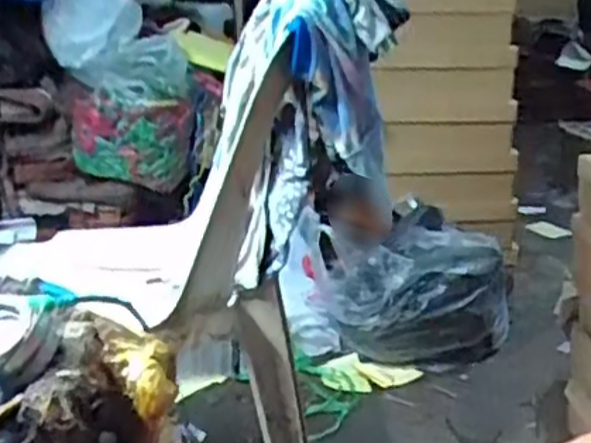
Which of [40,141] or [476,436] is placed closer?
[476,436]

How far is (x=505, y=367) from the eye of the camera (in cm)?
156.9

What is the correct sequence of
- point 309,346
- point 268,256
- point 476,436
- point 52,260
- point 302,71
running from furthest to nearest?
point 309,346 > point 476,436 > point 52,260 > point 268,256 > point 302,71

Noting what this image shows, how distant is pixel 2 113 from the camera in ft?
5.51

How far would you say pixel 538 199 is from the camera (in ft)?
8.86

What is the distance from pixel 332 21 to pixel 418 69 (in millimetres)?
1002

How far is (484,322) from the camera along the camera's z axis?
1.64 metres

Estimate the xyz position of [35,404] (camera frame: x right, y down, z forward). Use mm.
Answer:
(-136, 96, 428)

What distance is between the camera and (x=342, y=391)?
154.1 cm

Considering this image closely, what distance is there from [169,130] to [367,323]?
58.8 cm

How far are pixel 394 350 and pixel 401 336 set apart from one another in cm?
3.3

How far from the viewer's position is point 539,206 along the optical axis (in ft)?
8.68

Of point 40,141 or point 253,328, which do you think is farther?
point 40,141

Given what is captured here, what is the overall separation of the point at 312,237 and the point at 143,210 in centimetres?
38.4

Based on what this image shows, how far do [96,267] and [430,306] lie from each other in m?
0.69

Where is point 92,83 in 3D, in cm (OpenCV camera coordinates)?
(-41.9, -28.3, 171.2)

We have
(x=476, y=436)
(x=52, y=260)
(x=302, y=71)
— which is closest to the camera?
(x=302, y=71)

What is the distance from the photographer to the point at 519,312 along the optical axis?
5.964 ft

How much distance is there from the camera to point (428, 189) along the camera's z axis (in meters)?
1.94

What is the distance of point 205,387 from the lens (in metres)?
1.54

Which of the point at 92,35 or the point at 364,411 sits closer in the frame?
the point at 364,411

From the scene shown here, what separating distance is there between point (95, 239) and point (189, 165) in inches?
24.39

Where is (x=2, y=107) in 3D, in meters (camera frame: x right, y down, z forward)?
(-0.589, -0.227, 1.674)
